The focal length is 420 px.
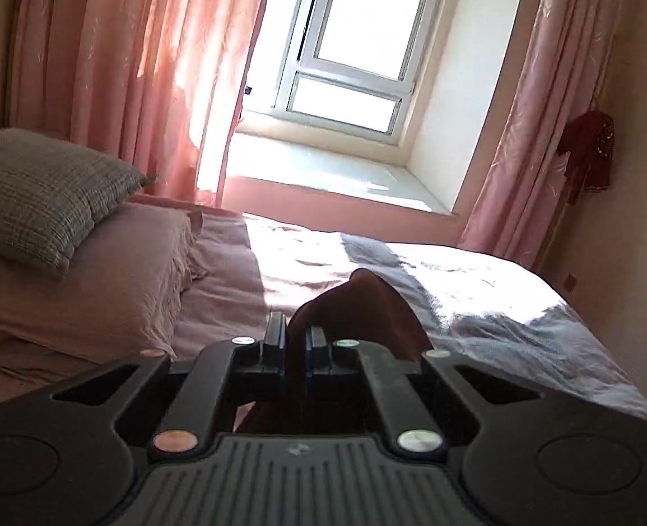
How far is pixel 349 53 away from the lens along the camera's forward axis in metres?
2.092

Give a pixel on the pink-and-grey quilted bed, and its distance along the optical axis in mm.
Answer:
[507, 308], 1100 mm

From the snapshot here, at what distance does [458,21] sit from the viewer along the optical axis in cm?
191.9

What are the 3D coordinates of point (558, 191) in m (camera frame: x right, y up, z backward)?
(1.145, 0.320, -1.774)

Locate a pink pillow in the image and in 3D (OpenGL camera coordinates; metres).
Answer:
(47,280), at (-0.397, -0.034, -0.509)

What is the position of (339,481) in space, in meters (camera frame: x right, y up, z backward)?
(0.003, -0.032, -0.055)

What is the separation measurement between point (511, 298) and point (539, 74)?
1.040 m

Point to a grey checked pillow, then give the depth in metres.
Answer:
[14, 193], 0.469 metres

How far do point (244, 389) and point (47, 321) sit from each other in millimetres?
529

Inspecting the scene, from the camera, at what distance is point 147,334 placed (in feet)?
1.767

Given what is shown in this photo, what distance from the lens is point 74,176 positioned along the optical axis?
0.579 m

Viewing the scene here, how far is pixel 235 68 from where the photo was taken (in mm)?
1242

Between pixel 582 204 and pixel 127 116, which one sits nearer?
pixel 127 116

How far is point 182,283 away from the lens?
0.823 meters

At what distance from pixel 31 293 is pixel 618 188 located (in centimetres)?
230.2

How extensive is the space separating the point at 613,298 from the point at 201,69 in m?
2.077

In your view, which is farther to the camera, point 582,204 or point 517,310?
point 582,204

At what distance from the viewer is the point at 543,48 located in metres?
1.441

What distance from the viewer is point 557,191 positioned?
5.826ft

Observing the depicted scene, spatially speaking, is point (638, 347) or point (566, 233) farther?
point (566, 233)
